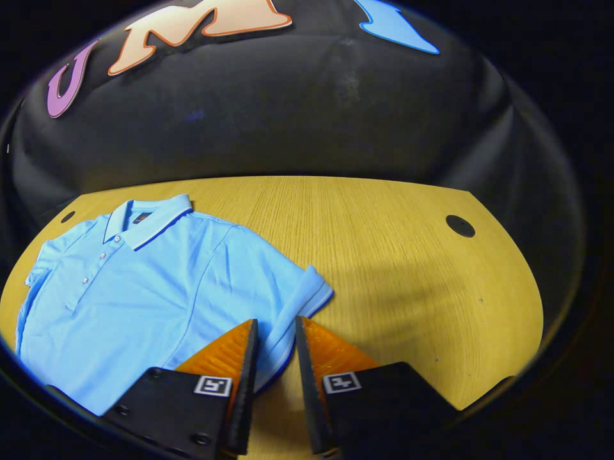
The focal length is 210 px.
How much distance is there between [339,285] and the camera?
171mm

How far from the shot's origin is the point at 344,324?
0.141 m

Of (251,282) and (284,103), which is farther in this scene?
(284,103)

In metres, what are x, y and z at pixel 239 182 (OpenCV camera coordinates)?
(-0.111, -0.092, 0.323)

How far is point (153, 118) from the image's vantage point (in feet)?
0.775

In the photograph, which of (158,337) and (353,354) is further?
(158,337)

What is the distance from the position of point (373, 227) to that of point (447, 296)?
125 millimetres

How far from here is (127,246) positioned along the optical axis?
19.0 cm

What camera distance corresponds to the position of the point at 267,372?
4.03 inches

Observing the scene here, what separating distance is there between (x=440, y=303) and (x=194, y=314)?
0.727 feet

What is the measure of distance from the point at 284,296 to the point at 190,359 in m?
0.097

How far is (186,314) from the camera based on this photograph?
0.445 feet

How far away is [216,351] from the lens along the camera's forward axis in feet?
0.280

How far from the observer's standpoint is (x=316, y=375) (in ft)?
0.232

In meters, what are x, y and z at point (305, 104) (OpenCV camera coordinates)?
(0.006, -0.225, 0.268)

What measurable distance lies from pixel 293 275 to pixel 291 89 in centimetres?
30.2

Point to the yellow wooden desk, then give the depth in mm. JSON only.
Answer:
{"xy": [398, 255], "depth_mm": 200}

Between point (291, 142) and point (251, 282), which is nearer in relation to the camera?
point (251, 282)
